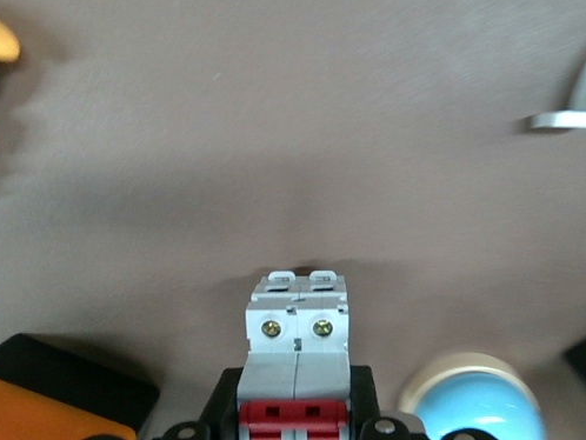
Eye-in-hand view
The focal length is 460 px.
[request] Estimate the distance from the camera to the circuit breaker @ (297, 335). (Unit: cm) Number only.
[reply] 15.8
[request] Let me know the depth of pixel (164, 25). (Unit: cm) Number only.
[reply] 19.2
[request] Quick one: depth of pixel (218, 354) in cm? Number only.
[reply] 22.3
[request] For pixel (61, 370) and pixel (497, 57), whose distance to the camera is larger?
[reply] pixel (61, 370)
